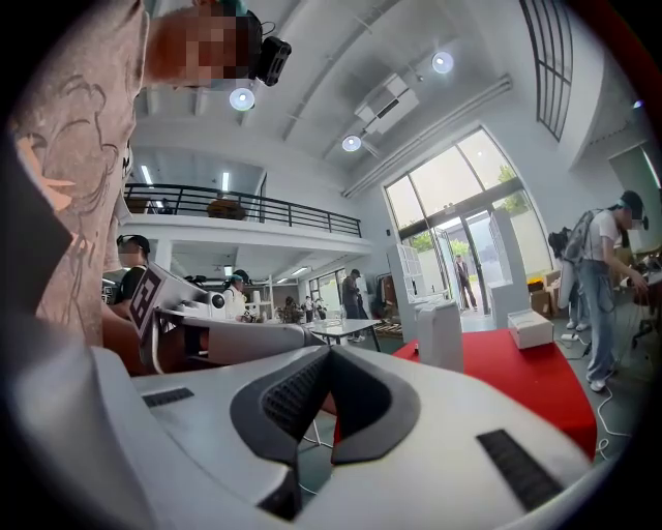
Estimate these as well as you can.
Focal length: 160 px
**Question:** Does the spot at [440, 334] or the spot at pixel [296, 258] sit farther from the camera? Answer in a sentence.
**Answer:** The spot at pixel [296, 258] sits farther back.

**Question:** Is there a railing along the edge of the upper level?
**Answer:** Yes, a dark railing runs along the edge of the upper level.

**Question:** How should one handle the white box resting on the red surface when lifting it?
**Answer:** Grip opposite sides and keep it level.

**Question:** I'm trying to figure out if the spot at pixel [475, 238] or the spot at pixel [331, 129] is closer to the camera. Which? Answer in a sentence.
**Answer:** The spot at pixel [475, 238] is in front.

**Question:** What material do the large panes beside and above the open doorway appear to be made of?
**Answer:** Transparent glass

